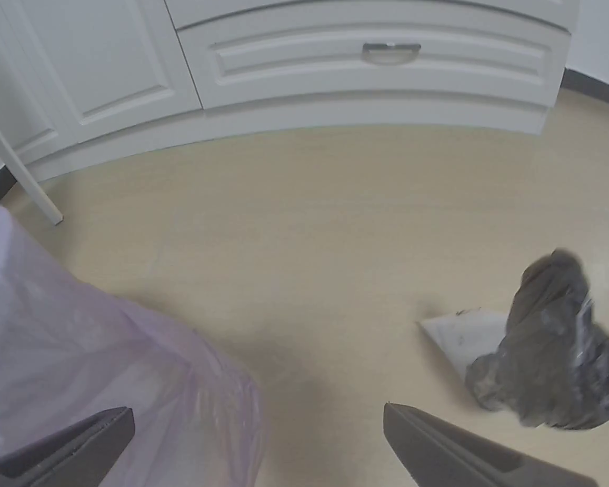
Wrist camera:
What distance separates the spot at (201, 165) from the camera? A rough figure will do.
I'd estimate 551mm.

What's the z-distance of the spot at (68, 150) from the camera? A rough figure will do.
About 605mm from the camera.

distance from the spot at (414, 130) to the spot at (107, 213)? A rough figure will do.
Estimated: 678mm.

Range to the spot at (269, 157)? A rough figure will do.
About 538mm.

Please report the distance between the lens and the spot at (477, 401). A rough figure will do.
About 222mm.

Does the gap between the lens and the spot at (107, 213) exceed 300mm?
Yes.

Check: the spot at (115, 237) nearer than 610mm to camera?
Yes.

